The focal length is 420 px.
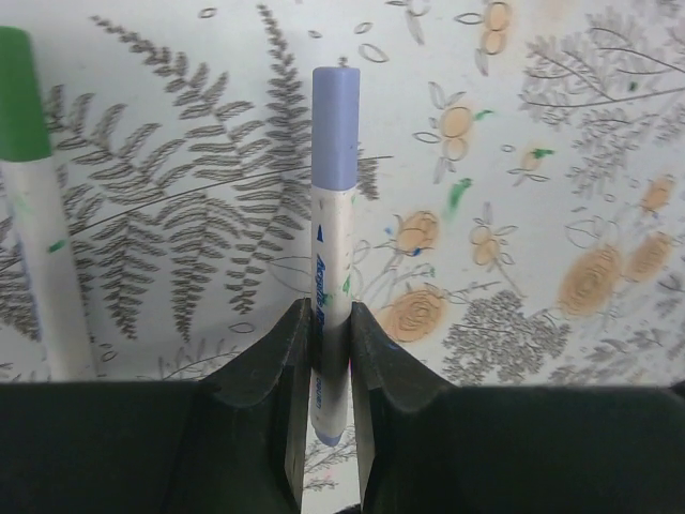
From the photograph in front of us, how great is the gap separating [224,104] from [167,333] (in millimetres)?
80

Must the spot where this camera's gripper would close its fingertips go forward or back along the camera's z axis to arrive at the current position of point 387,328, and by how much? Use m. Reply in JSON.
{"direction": "forward", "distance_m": 0.033}

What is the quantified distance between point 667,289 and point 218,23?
0.279 m

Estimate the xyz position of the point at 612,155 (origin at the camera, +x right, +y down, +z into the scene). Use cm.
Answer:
(12.6, -4.8, 18.8)

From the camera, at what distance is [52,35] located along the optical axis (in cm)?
10.5

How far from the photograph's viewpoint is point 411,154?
153 millimetres

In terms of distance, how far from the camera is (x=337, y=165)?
10.6 cm

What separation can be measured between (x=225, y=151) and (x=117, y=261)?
49mm

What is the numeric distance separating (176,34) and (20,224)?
0.219ft

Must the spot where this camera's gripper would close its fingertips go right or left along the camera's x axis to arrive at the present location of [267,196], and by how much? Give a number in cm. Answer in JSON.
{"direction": "left", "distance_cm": 2.1}

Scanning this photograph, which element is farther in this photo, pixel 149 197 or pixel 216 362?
pixel 216 362

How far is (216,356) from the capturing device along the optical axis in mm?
159

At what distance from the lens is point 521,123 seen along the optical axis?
164 mm

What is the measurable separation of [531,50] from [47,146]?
6.37 inches

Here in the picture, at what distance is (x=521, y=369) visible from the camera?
22.9 centimetres

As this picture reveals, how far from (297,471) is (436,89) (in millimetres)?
127

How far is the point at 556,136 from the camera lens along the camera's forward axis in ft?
0.566

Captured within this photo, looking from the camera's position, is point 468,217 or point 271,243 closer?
point 271,243

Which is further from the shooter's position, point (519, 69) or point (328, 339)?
point (519, 69)

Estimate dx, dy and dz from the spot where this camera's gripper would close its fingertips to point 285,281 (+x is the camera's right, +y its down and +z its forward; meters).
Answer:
(-0.017, -0.011, 0.006)

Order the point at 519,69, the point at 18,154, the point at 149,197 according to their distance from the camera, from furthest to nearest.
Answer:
the point at 519,69, the point at 149,197, the point at 18,154

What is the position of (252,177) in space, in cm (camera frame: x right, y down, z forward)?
(-2.7, -2.7, 13.6)

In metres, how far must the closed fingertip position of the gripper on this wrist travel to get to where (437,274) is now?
0.056

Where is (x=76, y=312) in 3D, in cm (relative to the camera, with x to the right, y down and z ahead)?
(-8.1, 1.6, 13.0)

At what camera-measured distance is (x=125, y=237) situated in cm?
13.0

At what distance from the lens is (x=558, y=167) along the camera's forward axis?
18.0 cm

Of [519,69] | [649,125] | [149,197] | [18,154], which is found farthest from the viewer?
[649,125]
